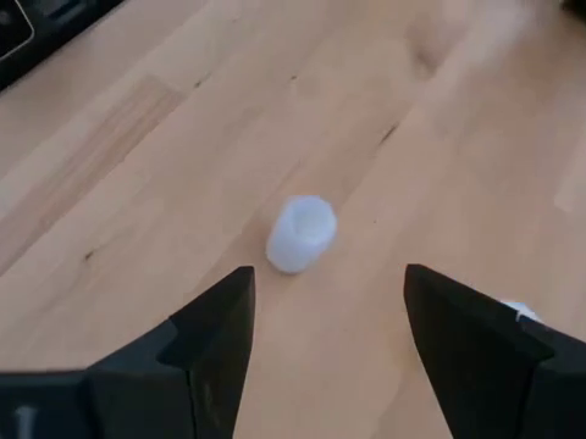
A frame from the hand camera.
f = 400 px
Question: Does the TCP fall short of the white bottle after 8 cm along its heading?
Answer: yes

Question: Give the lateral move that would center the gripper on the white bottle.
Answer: left by 0.9 cm

